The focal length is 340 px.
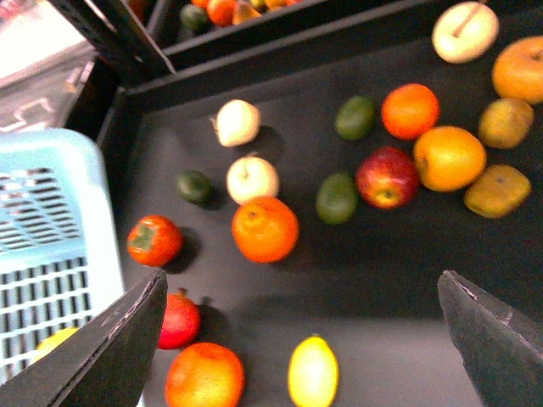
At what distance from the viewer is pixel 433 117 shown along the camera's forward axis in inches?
18.93

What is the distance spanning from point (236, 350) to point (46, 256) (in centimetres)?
27.3

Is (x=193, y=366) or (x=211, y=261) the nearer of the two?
(x=193, y=366)

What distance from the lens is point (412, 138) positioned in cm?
51.0

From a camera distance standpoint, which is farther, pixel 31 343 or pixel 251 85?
pixel 251 85

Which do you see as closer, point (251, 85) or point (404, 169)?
point (404, 169)

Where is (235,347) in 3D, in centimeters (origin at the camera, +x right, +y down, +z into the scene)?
(-5.1, 19.6, 47.1)

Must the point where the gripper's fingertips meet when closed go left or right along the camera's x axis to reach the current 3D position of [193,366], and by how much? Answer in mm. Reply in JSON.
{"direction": "left", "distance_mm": 99}

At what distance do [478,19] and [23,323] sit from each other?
723 millimetres

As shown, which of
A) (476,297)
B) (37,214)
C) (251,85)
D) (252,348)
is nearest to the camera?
(476,297)

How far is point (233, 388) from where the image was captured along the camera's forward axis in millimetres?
394

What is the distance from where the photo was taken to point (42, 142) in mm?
267

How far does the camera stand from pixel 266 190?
53.9 centimetres

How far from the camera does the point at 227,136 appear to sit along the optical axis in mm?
620

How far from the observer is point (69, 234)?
40.5 cm

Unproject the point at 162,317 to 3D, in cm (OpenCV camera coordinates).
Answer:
(-3.1, 3.1, 9.6)

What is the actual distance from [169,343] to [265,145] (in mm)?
379

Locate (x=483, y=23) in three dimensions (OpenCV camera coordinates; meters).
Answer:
(0.309, -0.269, 0.489)

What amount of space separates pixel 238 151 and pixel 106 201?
42.4cm

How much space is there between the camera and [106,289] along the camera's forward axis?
23.4 centimetres

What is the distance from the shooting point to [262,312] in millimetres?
483

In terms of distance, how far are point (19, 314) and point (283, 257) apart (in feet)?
1.104

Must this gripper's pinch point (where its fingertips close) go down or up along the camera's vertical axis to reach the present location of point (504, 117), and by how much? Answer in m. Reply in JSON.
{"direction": "up", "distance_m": 0.137}

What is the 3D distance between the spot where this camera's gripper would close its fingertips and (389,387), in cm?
34.6

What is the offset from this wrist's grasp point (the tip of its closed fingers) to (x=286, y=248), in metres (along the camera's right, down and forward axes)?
(0.013, 0.034, 0.376)

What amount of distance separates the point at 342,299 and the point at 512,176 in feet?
0.827

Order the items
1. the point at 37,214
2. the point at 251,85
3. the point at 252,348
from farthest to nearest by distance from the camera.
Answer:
1. the point at 251,85
2. the point at 252,348
3. the point at 37,214
